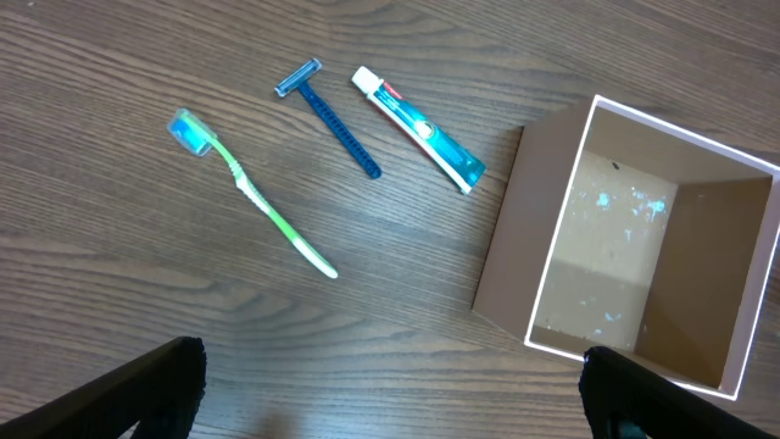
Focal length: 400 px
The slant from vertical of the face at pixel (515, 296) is 1°.
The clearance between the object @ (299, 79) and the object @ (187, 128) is 6cm.
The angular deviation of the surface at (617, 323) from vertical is 90°.
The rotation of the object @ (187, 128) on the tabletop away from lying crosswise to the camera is 46°.
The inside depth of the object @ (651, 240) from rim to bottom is 10cm.
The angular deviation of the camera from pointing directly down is 10°.
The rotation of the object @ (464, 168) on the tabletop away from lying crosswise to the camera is 41°.
